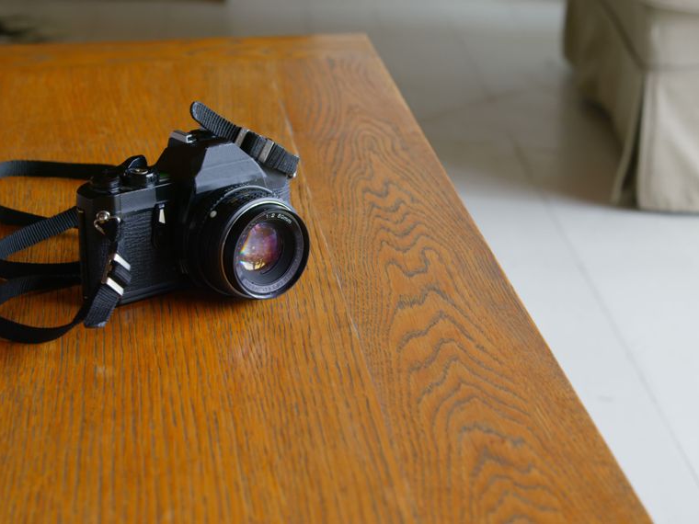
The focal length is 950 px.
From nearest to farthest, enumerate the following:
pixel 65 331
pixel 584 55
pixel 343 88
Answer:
pixel 65 331 < pixel 343 88 < pixel 584 55

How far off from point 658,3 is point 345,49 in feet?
2.16

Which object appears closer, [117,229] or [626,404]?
[117,229]

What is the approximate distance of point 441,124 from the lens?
2033mm

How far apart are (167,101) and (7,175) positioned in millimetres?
211

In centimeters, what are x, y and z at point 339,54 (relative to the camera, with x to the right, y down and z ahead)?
(-1, -25, 116)

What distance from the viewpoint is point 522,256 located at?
5.02 ft

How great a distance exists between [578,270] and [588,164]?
43 centimetres

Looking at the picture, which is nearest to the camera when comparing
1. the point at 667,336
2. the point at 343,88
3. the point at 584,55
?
the point at 343,88

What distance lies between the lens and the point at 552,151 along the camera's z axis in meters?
1.91

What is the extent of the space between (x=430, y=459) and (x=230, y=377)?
0.48 feet

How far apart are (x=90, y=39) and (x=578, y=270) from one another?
1.59 meters

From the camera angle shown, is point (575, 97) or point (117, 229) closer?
point (117, 229)

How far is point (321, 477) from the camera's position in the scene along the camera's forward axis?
52cm

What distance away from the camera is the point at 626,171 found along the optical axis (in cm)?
168

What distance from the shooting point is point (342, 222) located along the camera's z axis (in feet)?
2.56

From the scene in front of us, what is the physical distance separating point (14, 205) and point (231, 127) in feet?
0.73

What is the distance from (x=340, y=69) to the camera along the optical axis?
1112mm

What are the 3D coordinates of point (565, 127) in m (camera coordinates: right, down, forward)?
(0.46, -0.29, 2.01)

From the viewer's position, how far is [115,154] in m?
0.91

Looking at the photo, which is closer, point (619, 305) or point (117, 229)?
point (117, 229)

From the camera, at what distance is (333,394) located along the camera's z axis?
1.91ft

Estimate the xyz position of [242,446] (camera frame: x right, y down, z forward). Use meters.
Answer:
(-0.06, 0.10, 0.54)
